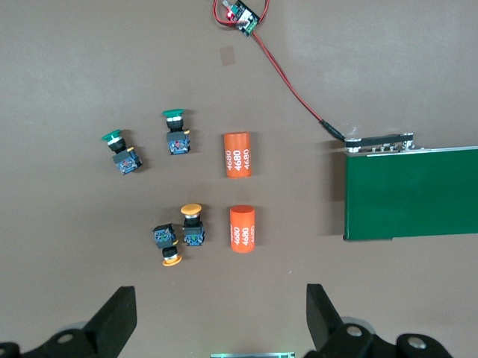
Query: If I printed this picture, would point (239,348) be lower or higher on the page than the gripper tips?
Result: In the picture, point (239,348) appears lower than the gripper tips.
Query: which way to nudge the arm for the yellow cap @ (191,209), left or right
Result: Left, judging by the image.
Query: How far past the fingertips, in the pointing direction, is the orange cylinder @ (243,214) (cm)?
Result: Something like 36.3 centimeters.
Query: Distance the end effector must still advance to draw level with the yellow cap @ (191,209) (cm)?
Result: Approximately 38.4 centimeters.
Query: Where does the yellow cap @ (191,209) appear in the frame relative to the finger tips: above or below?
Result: The yellow cap @ (191,209) appears above the finger tips in the frame.
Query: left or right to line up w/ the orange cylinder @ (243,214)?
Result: For the orange cylinder @ (243,214), it's right.
